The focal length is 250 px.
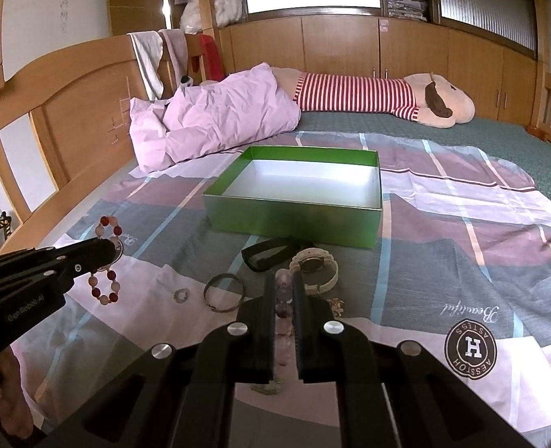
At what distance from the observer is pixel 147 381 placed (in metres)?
0.053

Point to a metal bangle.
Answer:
(224,297)

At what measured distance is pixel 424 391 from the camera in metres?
0.046

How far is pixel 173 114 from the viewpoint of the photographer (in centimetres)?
68.9

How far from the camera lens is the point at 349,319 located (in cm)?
26.9

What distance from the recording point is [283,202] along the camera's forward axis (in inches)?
13.49

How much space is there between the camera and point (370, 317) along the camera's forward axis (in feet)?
0.874

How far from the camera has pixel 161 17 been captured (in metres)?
1.808

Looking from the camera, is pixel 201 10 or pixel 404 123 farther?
pixel 201 10

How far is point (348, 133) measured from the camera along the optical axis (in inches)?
28.37

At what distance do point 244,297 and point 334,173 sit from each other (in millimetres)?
315

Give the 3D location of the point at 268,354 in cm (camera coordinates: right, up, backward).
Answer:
(-0.3, -4.1, -7.1)

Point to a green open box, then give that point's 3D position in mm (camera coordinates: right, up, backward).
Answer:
[293,221], at (26, 3, -360)

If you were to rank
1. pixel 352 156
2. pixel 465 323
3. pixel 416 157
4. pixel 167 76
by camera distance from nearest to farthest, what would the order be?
pixel 465 323 → pixel 352 156 → pixel 416 157 → pixel 167 76

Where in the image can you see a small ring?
[180,296]

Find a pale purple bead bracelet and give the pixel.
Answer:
(283,288)

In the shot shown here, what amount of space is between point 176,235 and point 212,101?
482 millimetres

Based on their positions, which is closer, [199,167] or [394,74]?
[199,167]

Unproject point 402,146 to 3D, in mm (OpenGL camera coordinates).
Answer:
(362, 220, -626)

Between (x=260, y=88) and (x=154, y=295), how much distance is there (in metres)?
0.697

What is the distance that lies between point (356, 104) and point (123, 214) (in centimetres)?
93.4
